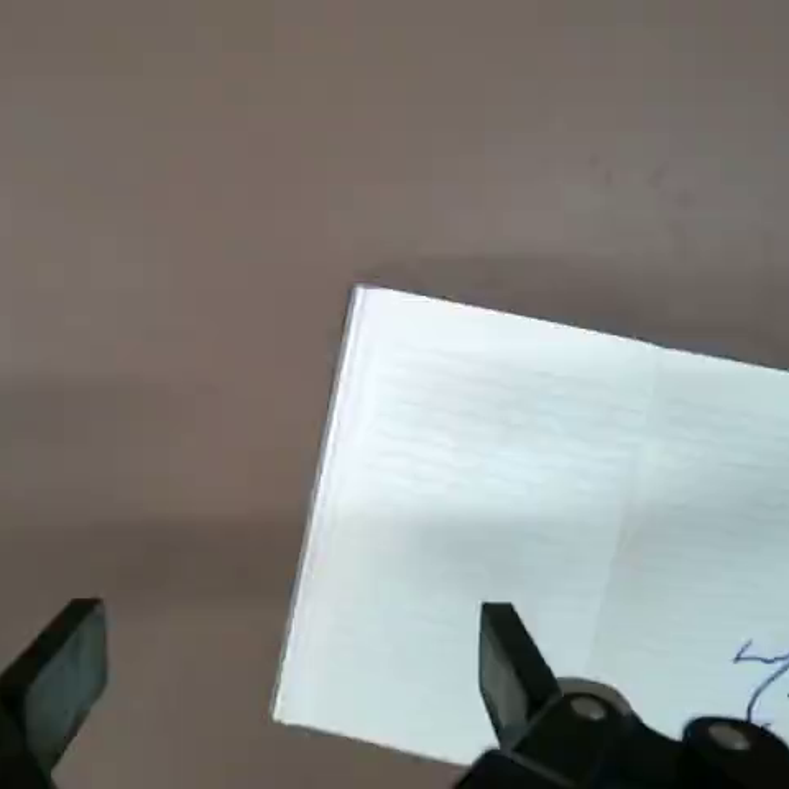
### After turning the image 90 degrees counterclockwise, is the notebook above or below the page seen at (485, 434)?
above

### If something struck the notebook on its right as seen in the photo, would the notebook move toward the middle or the edge of the frame?
the middle

